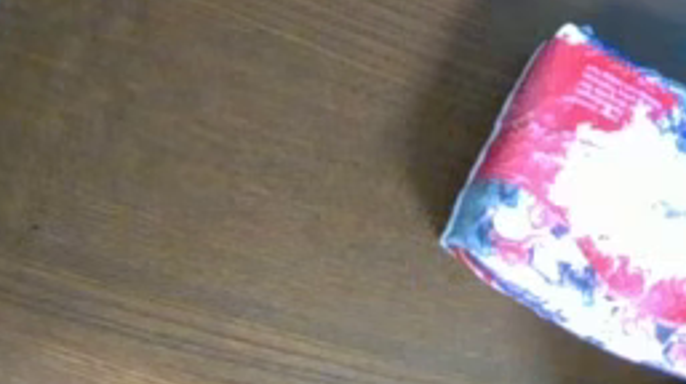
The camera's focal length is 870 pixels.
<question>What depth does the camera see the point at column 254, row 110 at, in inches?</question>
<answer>The depth is 17.2 in.</answer>
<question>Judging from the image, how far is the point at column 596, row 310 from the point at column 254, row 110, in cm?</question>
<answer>Close to 18.8 cm.</answer>
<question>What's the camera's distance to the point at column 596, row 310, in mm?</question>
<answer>Roughly 401 mm from the viewpoint.</answer>
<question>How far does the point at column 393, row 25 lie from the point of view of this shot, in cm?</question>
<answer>44.4 cm, roughly.</answer>
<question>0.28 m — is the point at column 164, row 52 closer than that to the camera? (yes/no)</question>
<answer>no</answer>
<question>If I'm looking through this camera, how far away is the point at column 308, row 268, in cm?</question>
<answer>Around 44.3 cm.</answer>
